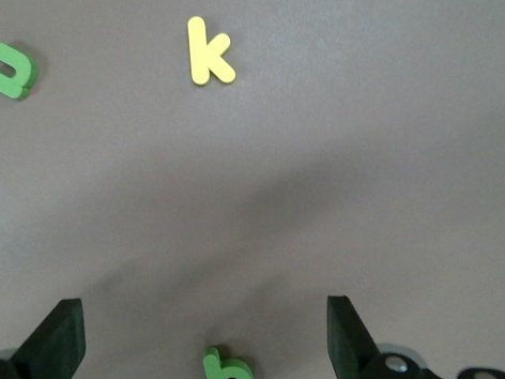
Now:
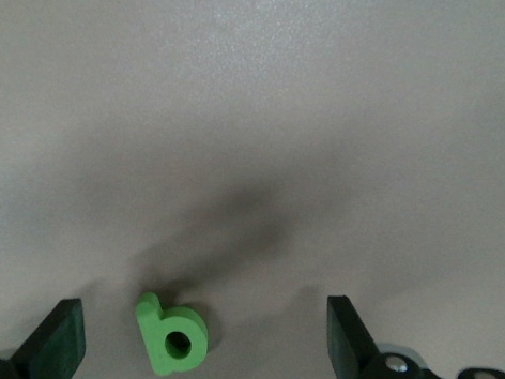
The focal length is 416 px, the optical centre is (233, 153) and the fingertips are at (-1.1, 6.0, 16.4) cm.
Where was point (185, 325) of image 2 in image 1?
[238, 372]
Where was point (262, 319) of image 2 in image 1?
[293, 353]
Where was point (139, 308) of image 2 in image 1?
[206, 360]
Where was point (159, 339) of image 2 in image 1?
out of view
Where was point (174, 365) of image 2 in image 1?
out of view
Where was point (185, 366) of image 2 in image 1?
out of view
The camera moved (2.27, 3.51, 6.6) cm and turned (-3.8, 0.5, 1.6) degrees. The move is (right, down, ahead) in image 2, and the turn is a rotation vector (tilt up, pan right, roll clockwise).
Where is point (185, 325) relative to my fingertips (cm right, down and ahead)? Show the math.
In image 1: (238, 372)
Lens distortion: small
Corrected for the turn = (238, 372) rotated by (3.8, -0.5, -1.6) degrees = (240, 338)
Disparity in x = 240 - 185 = 55 px
Pixels from centre = 240 - 233 = 7 px
Depth = (focal length * move right - pixels from centre * move ahead) / disparity = (416 * 2.27 - 7 * 6.6) / 55 = (944.32 - 46.2) / 55 = 898.12 / 55 = 16.3 cm
Right of the camera = (x - centre x) * depth / focal length = (185 - 233) * 16.3 / 416 = -1.9 cm
Down from the camera = (y - centre y) * depth / focal length = (325 - 153) * 16.3 / 416 = 6.7 cm
Offset = (right, down, depth) - fingertips = (-1.9, 6.7, 16.3) - (-1.1, 6.0, 16.4) = (-0.8, 0.7, -0.1) cm
Would closing now pinch that exact spot? yes
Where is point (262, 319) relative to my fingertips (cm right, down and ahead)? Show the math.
In image 1: (293, 353)
Lens distortion: small
Corrected for the turn = (293, 353) rotated by (3.8, -0.5, -1.6) degrees = (293, 318)
Disparity in x = 293 - 262 = 31 px
Pixels from centre = 293 - 233 = 60 px
Depth = (focal length * move right - pixels from centre * move ahead) / disparity = (416 * 2.27 - 60 * 6.6) / 31 = (944.32 - 396) / 31 = 548.32 / 31 = 17.7 cm
Right of the camera = (x - centre x) * depth / focal length = (262 - 233) * 17.7 / 416 = 1.2 cm
Down from the camera = (y - centre y) * depth / focal length = (319 - 153) * 17.7 / 416 = 7.1 cm
Offset = (right, down, depth) - fingertips = (1.2, 7.1, 17.7) - (-1.1, 6.0, 16.4) = (2.3, 1.1, 1.3) cm
Would closing now pinch that exact spot? maybe
